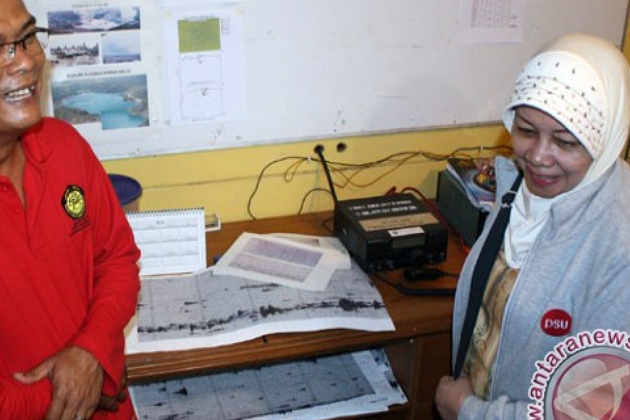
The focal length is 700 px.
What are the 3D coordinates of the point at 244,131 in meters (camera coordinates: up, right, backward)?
(0.23, -0.21, -2.03)

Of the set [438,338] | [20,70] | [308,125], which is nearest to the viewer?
[20,70]

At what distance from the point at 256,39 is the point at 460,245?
81 cm

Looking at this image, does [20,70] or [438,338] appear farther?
[438,338]

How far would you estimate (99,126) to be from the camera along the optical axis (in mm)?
1888

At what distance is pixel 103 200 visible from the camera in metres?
1.36

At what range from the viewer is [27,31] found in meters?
1.12

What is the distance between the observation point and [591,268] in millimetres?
1199

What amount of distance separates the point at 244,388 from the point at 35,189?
35.0 inches

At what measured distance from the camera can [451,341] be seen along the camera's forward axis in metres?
1.73

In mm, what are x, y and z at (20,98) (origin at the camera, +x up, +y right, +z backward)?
(180, -476, -1115)

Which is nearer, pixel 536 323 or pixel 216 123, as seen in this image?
pixel 536 323

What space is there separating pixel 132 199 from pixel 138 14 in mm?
484

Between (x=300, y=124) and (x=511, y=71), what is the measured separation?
68 cm

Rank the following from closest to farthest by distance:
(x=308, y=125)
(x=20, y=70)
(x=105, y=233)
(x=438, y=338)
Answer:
1. (x=20, y=70)
2. (x=105, y=233)
3. (x=438, y=338)
4. (x=308, y=125)

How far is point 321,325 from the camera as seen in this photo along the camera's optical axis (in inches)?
63.4

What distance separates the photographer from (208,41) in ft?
6.22

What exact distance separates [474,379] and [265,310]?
1.64 ft

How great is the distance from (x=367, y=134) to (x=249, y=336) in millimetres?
836

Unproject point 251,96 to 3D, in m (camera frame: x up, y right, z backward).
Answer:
(0.33, -0.18, -2.00)

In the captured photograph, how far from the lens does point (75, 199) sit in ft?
4.15

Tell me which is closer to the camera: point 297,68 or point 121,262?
point 121,262

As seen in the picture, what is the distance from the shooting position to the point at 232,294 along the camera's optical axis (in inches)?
67.6
